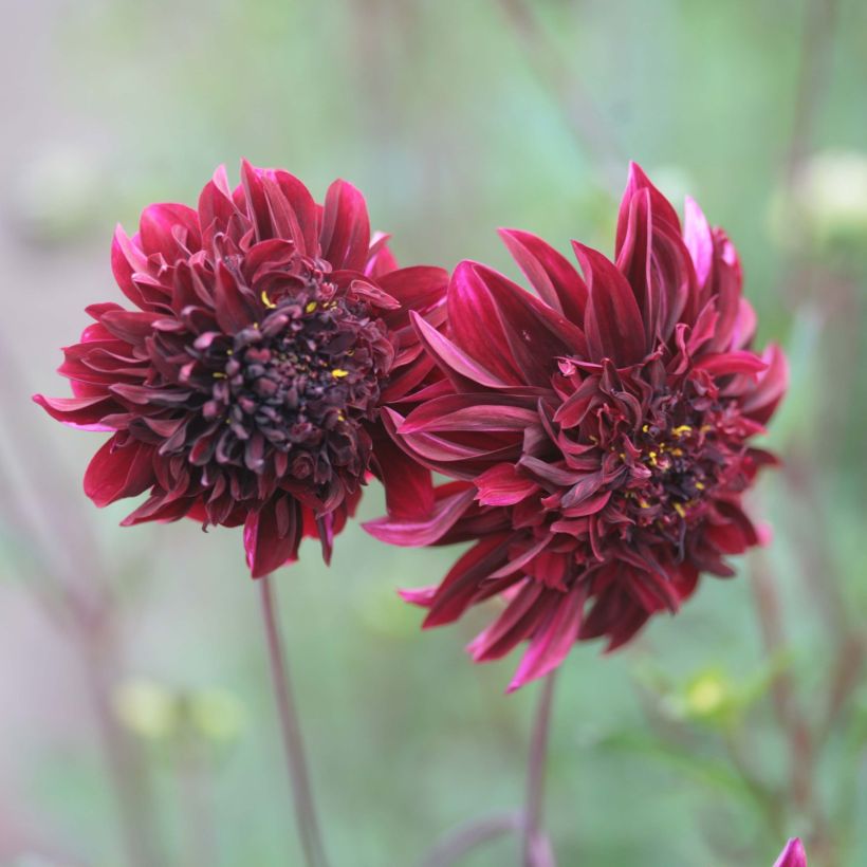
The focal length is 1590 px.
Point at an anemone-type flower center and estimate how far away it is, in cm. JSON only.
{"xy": [678, 465], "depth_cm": 26.4}
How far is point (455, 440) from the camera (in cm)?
25.0
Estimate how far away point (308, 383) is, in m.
0.24
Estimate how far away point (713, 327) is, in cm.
26.5
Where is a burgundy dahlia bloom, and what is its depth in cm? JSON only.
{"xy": [592, 431], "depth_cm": 25.6}
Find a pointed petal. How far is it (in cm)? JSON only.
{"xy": [610, 311], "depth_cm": 25.2}
